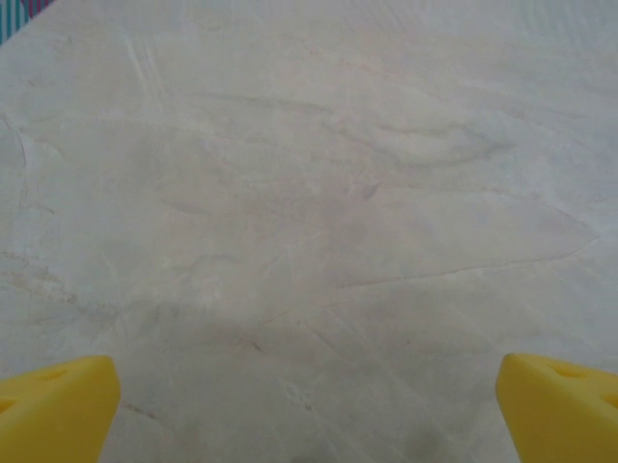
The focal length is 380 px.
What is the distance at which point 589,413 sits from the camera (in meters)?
0.065

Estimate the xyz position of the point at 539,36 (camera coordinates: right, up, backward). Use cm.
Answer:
(16.4, 13.7, -26.1)

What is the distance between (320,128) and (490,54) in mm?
136

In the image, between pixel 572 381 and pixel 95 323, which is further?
pixel 95 323

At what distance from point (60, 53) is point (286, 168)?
0.182 metres

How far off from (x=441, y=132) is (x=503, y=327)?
10.9 cm

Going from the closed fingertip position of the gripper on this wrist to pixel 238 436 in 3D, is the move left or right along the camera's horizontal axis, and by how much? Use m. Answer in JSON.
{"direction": "left", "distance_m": 0.022}

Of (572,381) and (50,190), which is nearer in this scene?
(572,381)

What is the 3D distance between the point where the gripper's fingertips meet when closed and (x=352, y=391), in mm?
44

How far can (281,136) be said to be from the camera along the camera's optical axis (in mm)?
201

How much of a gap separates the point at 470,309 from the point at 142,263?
0.133 metres

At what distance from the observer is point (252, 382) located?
0.429 ft

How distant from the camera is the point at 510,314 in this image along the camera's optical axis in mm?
145

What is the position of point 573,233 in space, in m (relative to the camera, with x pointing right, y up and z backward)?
(0.120, -0.001, -0.167)

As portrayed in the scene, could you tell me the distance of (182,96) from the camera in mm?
220

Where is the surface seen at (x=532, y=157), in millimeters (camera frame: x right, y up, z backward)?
(118, 39, -193)

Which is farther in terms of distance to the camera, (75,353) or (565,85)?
(565,85)

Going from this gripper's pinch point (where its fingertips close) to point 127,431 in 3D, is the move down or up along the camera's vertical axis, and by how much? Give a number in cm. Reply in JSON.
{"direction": "down", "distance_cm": 2.9}

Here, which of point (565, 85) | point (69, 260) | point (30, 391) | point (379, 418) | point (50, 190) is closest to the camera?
point (30, 391)

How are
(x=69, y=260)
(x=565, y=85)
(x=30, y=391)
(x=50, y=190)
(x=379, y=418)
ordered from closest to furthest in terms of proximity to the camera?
(x=30, y=391) < (x=379, y=418) < (x=69, y=260) < (x=50, y=190) < (x=565, y=85)

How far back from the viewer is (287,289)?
0.495 ft

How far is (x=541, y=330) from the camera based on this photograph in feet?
0.465

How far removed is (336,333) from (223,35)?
22.0 centimetres

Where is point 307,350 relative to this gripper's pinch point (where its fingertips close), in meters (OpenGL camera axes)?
(0.001, -0.008, -0.044)

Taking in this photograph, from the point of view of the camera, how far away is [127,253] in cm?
15.9

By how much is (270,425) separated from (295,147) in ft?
0.428

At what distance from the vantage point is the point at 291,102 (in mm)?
217
